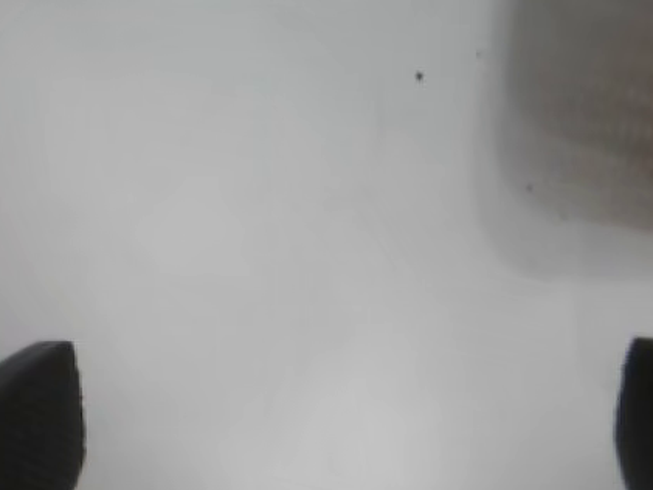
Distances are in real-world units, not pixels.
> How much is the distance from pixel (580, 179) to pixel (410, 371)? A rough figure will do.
4 in.
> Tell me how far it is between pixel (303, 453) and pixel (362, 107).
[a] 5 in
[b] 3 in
[a]
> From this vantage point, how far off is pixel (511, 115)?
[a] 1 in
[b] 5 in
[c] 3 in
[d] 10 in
[d]
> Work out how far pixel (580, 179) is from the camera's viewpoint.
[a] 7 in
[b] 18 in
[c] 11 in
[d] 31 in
[c]
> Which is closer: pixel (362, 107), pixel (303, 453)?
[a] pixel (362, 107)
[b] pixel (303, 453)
[a]
